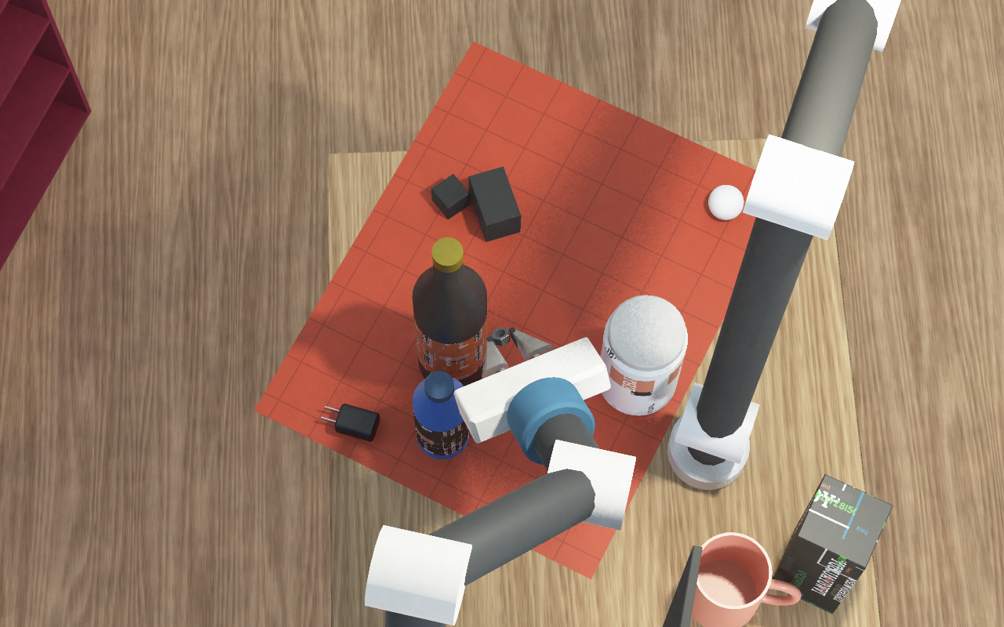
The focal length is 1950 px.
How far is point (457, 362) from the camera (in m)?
2.04
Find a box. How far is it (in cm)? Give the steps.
Location: (494, 204)
Endpoints: (484, 172), (505, 236)
Apparent size = √((505 − 484)² + (236 − 172)²) = 67 px
Physical size ≈ 7.5 cm
Distance from the camera = focal length × physical size / apparent size = 1950 × 7.5 / 67 = 218.3 cm
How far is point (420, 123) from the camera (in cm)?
321.7
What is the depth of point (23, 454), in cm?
300.2
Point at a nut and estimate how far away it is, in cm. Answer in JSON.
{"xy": [498, 338], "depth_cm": 185.1}
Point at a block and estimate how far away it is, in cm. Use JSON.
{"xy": [450, 196], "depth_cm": 218.5}
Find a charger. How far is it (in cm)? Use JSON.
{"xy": [355, 422], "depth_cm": 209.3}
